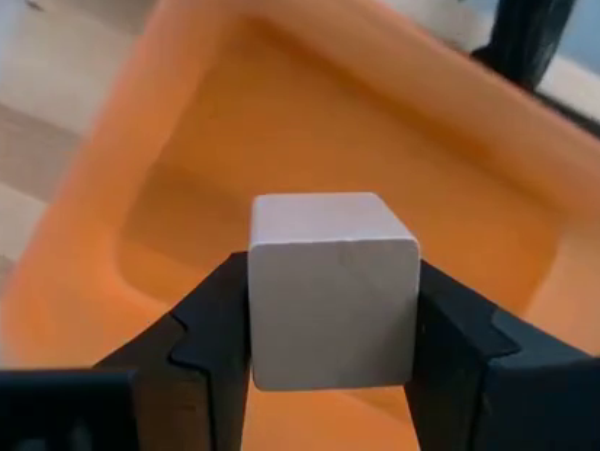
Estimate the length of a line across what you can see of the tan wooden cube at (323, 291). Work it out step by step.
Physical size ~ 3.0 cm
Edges: (247, 291), (419, 291)
Size in pixels = 419 - 247 = 172 px
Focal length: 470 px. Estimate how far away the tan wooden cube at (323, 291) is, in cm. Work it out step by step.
Depth = focal length * physical size / size in pixels = 470 * 3.0 / 172 = 8.2 cm
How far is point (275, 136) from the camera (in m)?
0.19
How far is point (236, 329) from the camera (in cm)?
8.0
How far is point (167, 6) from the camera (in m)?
0.12
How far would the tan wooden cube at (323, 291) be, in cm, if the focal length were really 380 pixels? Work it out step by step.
Depth = focal length * physical size / size in pixels = 380 * 3.0 / 172 = 6.6 cm
